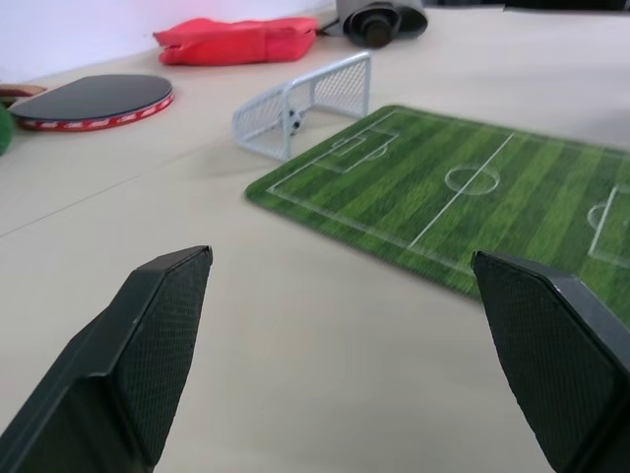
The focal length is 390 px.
From the camera, how far is the soccer ball @ [293, 122]? In metres, please. 0.306 meters
From the camera's viewpoint, is the point at [106, 204] closer in than the point at [309, 36]? yes
I'd like the distance from the camera to the point at [216, 149]. In metres, please. 0.316 meters
Under 0.091 meters from the camera, the point at [327, 246]? no
Which has the larger depth value, the point at [541, 269] or the point at [337, 152]? the point at [337, 152]
For this image, determine the depth of the point at [140, 400]. In metres, please. 0.062 meters
In the actual world, the point at [541, 269] is how far from the soccer ball @ [293, 122]? In metres, please. 0.255 meters
dist the point at [337, 152] to the point at [106, 204]? In metres, please. 0.164 meters
